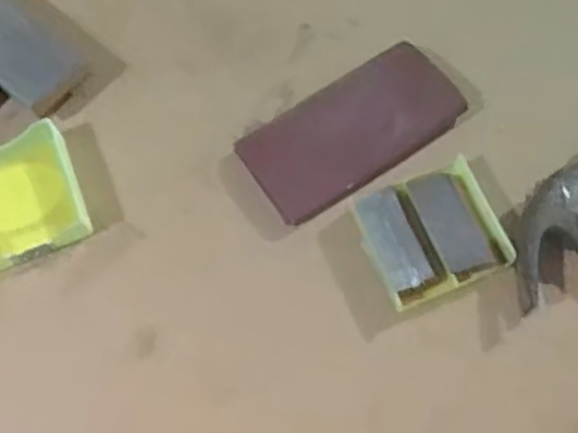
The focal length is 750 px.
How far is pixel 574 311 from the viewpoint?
1.185 ft

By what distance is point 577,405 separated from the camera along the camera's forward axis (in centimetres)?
34.3

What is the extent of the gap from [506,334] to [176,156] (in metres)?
0.198

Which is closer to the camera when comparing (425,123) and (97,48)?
(425,123)

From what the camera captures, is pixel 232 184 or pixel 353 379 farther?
pixel 232 184

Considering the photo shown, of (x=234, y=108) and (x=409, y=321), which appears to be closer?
(x=409, y=321)

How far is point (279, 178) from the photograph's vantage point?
389 millimetres

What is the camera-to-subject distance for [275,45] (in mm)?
436

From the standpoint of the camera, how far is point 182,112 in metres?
0.423

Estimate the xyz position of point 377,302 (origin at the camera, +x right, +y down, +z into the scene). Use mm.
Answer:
(44, 43, 370)

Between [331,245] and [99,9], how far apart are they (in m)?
0.205

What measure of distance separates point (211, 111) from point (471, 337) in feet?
0.616

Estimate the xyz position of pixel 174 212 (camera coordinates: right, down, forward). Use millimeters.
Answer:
(-61, -2, 399)

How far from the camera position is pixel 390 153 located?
390 millimetres

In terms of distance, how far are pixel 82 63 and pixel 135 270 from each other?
0.129 meters

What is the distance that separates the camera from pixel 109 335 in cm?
37.9

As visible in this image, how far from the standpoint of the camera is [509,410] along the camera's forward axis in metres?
0.346

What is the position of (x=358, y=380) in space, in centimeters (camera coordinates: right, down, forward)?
(3.4, 8.0, 36.1)

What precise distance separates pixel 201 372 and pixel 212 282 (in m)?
0.046

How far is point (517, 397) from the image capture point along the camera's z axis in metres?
0.348

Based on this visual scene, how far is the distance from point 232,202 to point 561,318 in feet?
0.581
